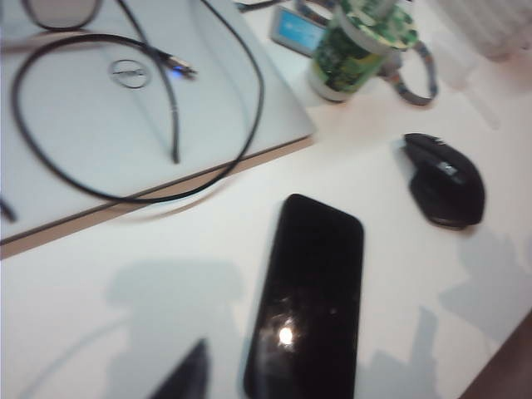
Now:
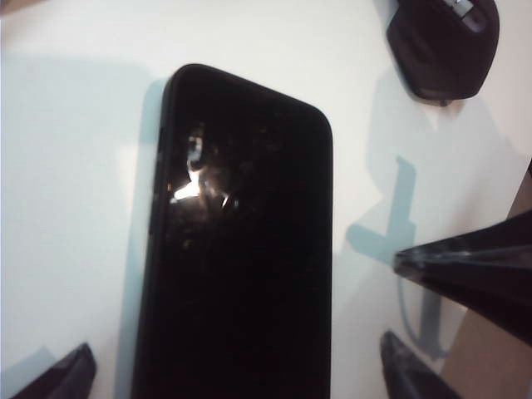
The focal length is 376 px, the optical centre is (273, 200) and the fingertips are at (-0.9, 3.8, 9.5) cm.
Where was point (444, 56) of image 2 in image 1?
[446, 198]
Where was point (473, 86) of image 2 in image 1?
[475, 217]
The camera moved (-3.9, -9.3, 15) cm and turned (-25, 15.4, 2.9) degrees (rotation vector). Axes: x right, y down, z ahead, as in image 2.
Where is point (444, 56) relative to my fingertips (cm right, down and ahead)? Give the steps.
Same point in image 1: (446, 198)
Lens distortion: small
Corrected for the turn = (446, 198) rotated by (25, -15.4, -2.9) degrees = (340, 22)
Parallax in x = 340 − 444 = -104 px
Pixels from centre = 340 − 273 = 67 px
Depth = (focal length × move right − pixels from centre × move ahead) / parallax = (376 × (-3.9) − 67 × 15) / (-104) = (-1466.4 − 1005) / (-104) = -2471.4 / (-104) = 23.8 cm
Right of the camera ≈ 10.7 cm
Down from the camera ≈ -9.0 cm
From the fingertips = (right, down, depth) − fingertips = (10.7, -9.0, 23.8) − (-0.9, 3.8, 9.5) = (11.6, -12.8, 14.3) cm
Between the fingers? no
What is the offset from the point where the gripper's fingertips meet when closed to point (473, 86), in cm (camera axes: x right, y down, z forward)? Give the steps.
Same point in image 1: (475, 217)
Lens distortion: small
Corrected for the turn = (475, 217) rotated by (25, -15.4, -2.9) degrees = (365, 43)
Parallax in x = 365 − 473 = -108 px
Pixels from centre = 365 − 273 = 92 px
Depth = (focal length × move right − pixels from centre × move ahead) / parallax = (376 × (-3.9) − 92 × 15) / (-108) = (-1466.4 − 1380) / (-108) = -2846.4 / (-108) = 26.4 cm
Right of the camera ≈ 13.9 cm
Down from the camera ≈ -7.9 cm
From the fingertips = (right, down, depth) − fingertips = (13.9, -7.9, 26.4) − (-0.9, 3.8, 9.5) = (14.8, -11.7, 16.9) cm
Between the fingers? no
